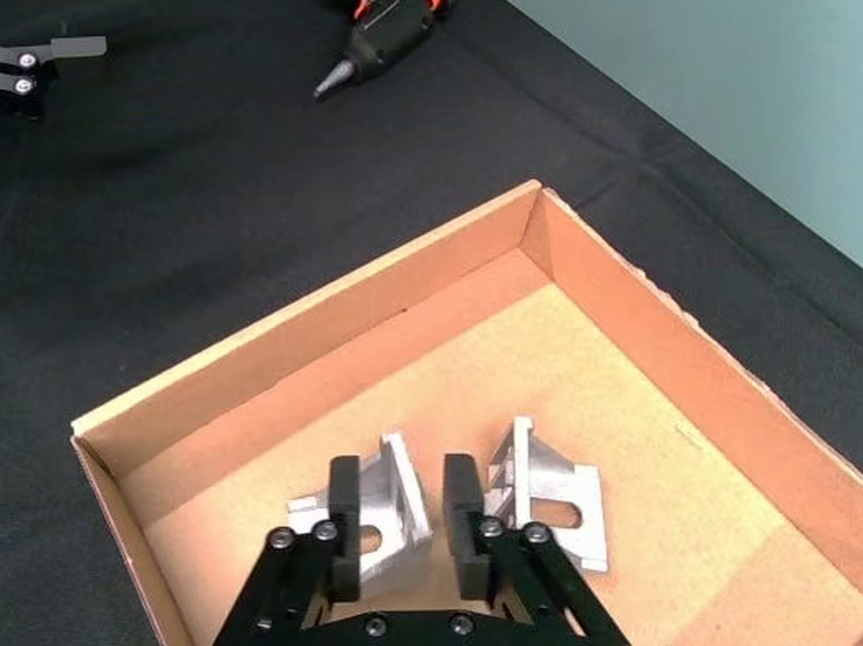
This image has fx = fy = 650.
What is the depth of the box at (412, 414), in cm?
21.3
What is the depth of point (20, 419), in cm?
24.1
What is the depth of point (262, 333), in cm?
22.5
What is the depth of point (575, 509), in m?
0.23
